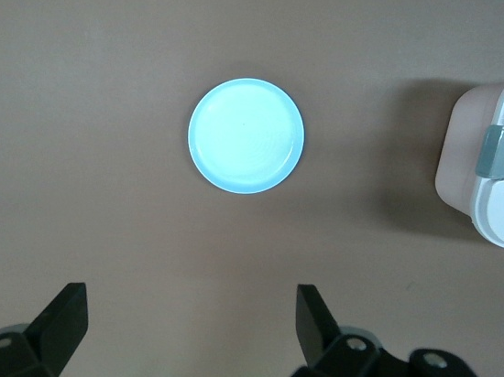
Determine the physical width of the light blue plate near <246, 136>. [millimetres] It's about 188 mm across.
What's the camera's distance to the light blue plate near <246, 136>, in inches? Around 23.1 in.
